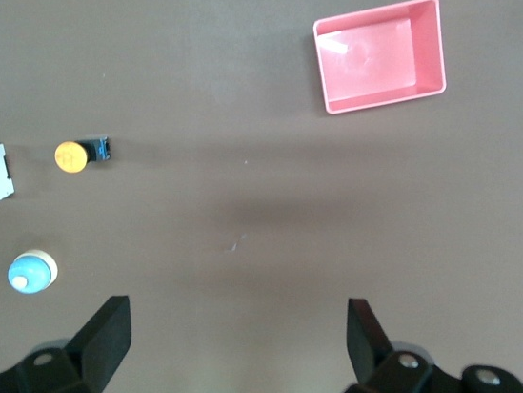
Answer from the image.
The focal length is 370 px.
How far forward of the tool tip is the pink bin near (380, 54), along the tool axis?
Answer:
about 0.353 m
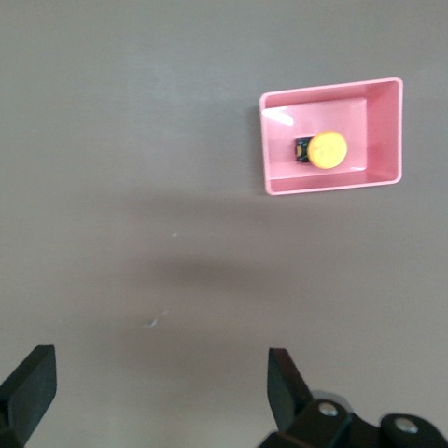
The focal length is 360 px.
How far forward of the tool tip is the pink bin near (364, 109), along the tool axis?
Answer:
about 0.296 m
